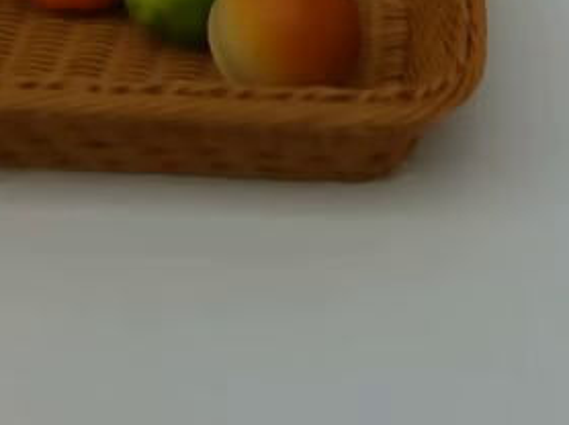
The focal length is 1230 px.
Less than 1.2 m between the lens and the spot at [389, 205]? True or false?
=> true
Given the spot at [494, 184] and the spot at [226, 385], return the one closer to the camera.
=> spot at [226, 385]
depth of the spot at [430, 95]
(in metres) Digits only.
=> 0.497
What is the depth value of the spot at [477, 180]? (in metres) Digits only.
=> 0.557
